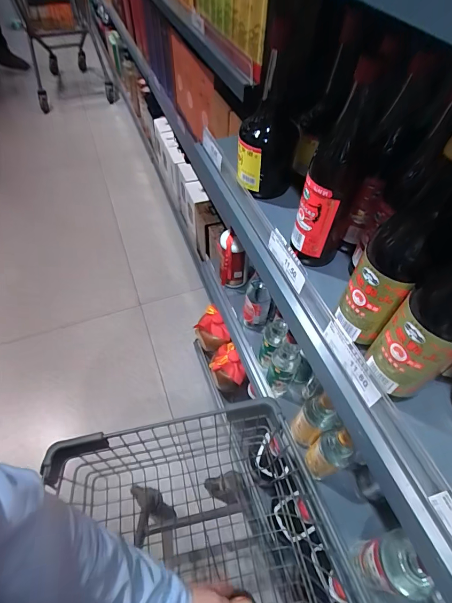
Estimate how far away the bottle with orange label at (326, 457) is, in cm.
60.2
